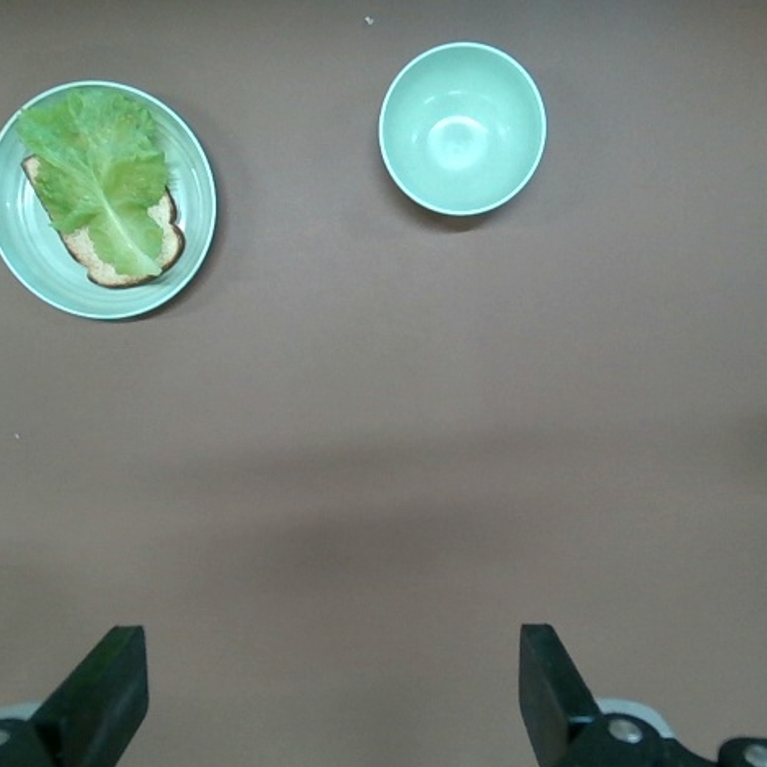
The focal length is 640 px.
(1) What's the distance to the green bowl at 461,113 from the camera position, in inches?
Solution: The depth is 21in.
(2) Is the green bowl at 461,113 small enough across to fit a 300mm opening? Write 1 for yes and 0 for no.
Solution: 1
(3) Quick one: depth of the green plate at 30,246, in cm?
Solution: It's 56cm away.
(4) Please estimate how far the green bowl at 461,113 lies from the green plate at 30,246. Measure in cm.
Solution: Around 40cm, point to point.
